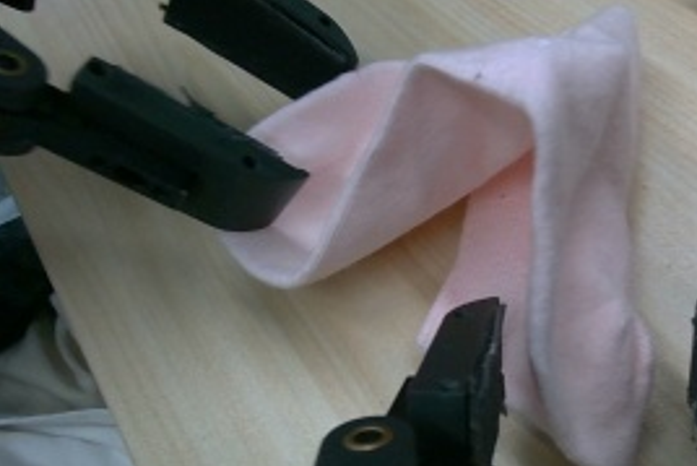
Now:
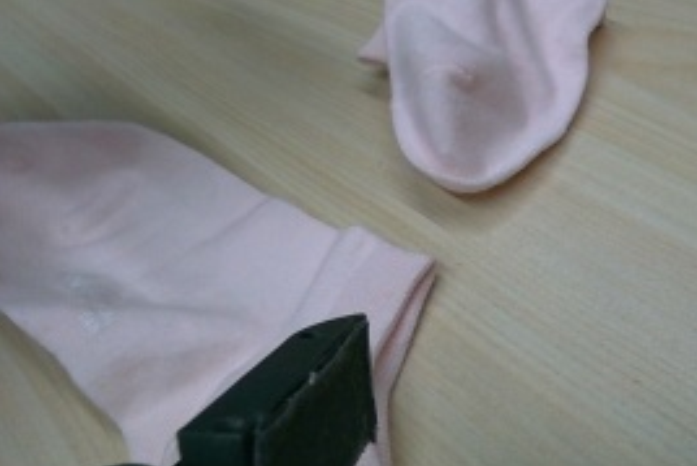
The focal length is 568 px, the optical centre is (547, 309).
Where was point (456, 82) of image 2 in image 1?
out of view
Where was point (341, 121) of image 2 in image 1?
[662, 42]
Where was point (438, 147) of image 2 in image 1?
out of view
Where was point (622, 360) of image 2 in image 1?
out of view
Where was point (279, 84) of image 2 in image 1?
out of view
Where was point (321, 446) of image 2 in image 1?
on the gripper
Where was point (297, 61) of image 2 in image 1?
out of view
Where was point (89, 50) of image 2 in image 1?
out of view
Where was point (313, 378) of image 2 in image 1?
on the gripper
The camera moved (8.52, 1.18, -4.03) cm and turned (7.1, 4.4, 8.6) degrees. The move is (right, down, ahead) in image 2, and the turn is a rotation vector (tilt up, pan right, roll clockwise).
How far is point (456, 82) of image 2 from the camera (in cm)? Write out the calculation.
In image 1: out of view, so can't triangulate
Depth ≈ 16.5 cm
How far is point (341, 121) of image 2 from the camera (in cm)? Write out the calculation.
In image 1: (662, 42)
Lens distortion: small
Corrected for the turn = (662, 42) rotated by (-7.1, -4.4, -8.6) degrees = (579, 116)
Parallax in x = 579 − 341 = 238 px
Pixels from centre = 579 − 547 = 32 px
Depth = (focal length × move right − pixels from centre × move ahead) / parallax = (568 × 8.52 − 32 × (-4.03)) / 238 = (4839.36 − (-128.96)) / 238 = 4968.32 / 238 = 20.9 cm
